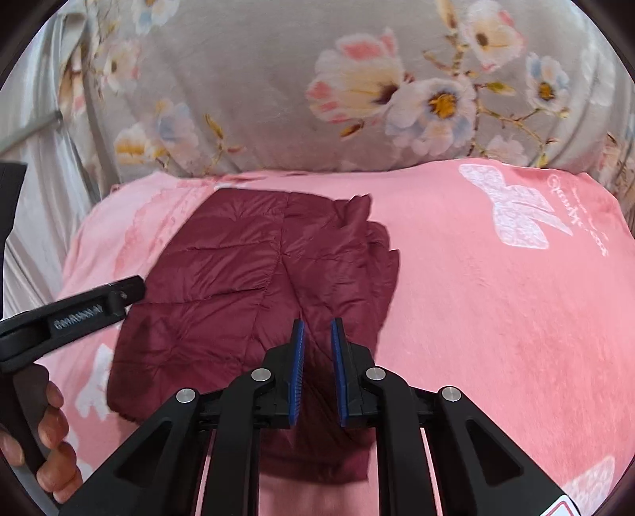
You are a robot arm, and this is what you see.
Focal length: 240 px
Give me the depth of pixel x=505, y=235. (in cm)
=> 30.0 centimetres
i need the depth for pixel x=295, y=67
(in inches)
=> 12.8 inches
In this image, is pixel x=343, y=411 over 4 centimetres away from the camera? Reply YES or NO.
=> YES
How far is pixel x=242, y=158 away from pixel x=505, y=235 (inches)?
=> 22.2 inches
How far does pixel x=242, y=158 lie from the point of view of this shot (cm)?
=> 52.7 centimetres
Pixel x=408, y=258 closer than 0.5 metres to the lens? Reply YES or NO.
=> YES
